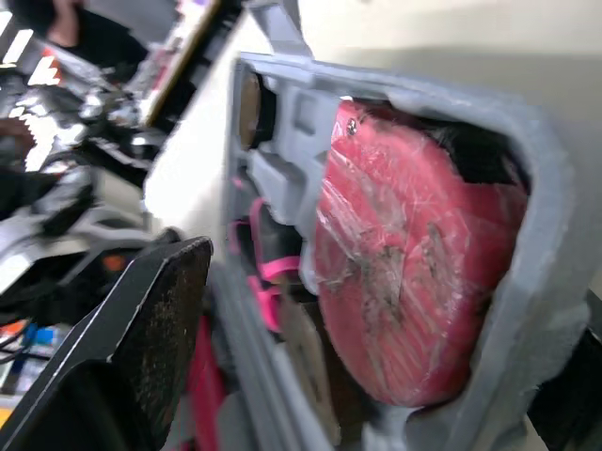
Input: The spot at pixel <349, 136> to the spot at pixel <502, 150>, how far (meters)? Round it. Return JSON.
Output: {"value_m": 0.04}
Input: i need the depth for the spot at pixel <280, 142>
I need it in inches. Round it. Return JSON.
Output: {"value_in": 6}
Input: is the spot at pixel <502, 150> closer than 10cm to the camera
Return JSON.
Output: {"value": true}
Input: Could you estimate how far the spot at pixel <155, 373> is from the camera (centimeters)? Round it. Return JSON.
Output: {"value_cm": 6}
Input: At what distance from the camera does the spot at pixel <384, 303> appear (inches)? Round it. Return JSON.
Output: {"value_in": 3}
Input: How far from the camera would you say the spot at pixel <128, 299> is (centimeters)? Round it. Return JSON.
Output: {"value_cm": 6}
